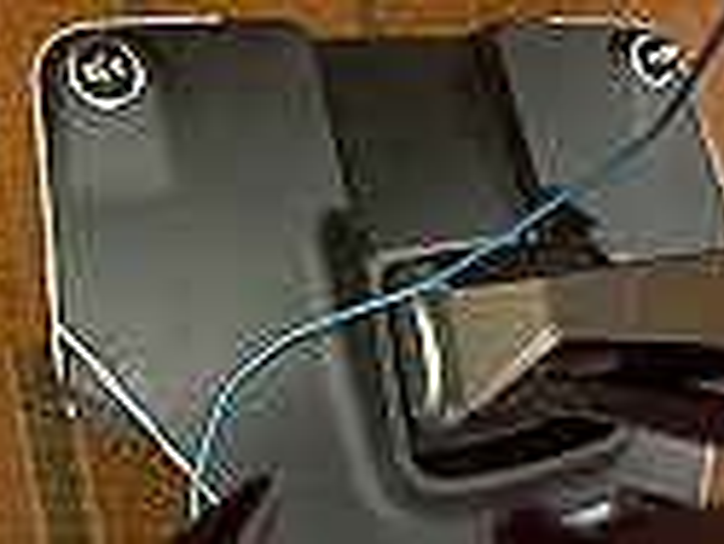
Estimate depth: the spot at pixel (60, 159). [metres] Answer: It's roughly 0.387 metres from the lens.
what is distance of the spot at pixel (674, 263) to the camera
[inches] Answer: Approximately 8.3 inches.
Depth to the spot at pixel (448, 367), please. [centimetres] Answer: Somewhere near 36.6 centimetres.
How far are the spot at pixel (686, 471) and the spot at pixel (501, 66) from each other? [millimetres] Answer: About 421 millimetres apart.
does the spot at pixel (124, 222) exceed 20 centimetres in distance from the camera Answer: Yes.
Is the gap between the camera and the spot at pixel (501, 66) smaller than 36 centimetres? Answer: No.
